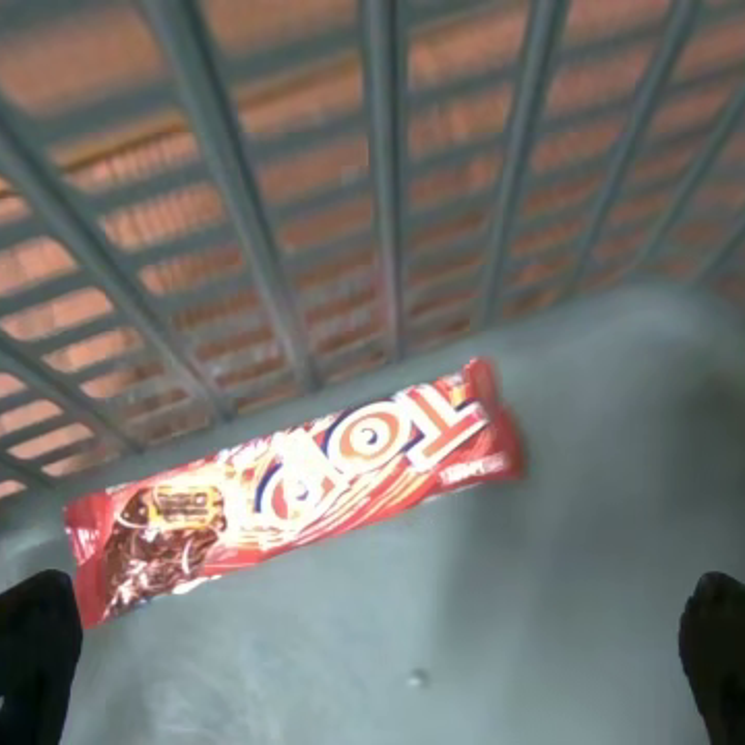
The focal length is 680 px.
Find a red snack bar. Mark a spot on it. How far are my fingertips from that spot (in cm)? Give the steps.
Where the fingertips would meet: at (368, 610), depth: about 9.5 cm
Red snack bar: at (166, 530), depth: about 24.6 cm
Ahead = object depth - fingertip depth = 24.6 - 9.5 = 15.1 cm
Right of the fingertips: about -7.6 cm
Down from the fingertips: about 2.4 cm
Total distance = sqrt(ahead^2 + right^2 + down^2) = sqrt(15.1^2 + (-7.6)^2 + 2.4^2) = 17.1 cm
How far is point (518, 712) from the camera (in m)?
0.24
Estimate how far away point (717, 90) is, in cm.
17.0
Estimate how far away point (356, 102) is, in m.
0.13
